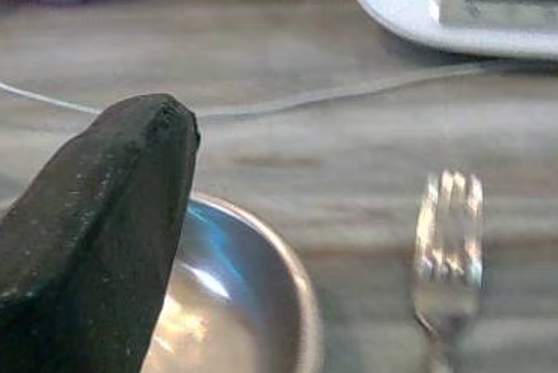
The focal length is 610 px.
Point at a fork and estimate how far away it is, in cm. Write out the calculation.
Position in the image: (447, 272)
Endpoints: (416, 315), (470, 318)
Apparent size = sqrt((470 - 416)^2 + (318 - 315)^2) = 54 px
Physical size: about 1.9 cm
Distance = focal length * physical size / apparent size = 610 * 1.9 / 54 = 21.5 cm
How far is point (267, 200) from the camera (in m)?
0.27
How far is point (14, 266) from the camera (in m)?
0.06
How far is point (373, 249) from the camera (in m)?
0.24
